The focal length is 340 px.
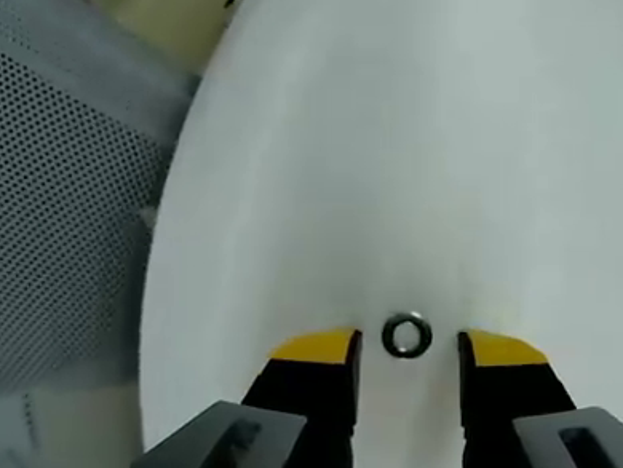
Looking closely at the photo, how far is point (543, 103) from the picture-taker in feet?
0.389

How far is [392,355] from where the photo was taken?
12.3 cm

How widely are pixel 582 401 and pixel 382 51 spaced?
0.612 ft

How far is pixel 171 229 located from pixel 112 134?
0.195 ft

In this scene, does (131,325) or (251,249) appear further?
(131,325)

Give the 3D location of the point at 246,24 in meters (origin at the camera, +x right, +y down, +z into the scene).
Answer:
(-0.044, -0.117, 0.168)

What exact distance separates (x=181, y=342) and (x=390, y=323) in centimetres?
9.7

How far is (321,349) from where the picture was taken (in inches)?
3.75

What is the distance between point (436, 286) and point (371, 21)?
0.437ft

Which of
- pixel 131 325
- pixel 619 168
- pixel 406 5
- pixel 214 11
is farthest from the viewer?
pixel 214 11

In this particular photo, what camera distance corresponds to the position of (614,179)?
0.344 feet

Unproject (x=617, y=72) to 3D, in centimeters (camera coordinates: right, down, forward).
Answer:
(15.6, -8.2, 10.8)

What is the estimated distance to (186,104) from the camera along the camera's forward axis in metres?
0.174

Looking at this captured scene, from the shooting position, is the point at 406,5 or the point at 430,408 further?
the point at 406,5

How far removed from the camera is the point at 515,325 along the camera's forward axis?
0.364ft

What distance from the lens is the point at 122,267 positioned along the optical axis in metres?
0.165

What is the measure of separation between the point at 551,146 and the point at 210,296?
0.164m

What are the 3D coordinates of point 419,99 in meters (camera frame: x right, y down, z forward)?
(0.046, -0.059, 0.134)

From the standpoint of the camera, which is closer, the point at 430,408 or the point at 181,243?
the point at 430,408

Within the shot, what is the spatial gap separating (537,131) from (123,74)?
0.204m

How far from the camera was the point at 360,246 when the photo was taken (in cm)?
13.2

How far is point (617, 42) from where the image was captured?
0.357ft

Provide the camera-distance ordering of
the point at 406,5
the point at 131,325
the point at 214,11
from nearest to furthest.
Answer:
the point at 406,5 < the point at 131,325 < the point at 214,11
